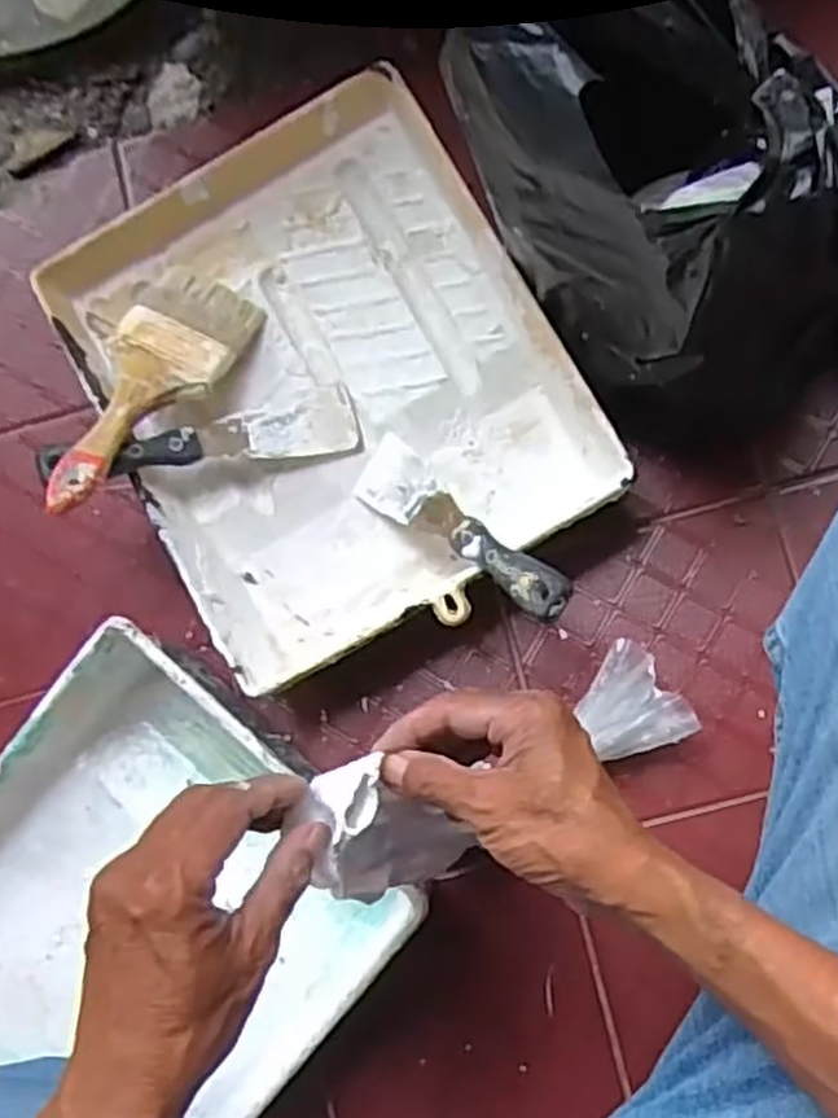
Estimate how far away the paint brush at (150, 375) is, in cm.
59.6
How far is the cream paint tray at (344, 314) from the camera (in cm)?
63.7
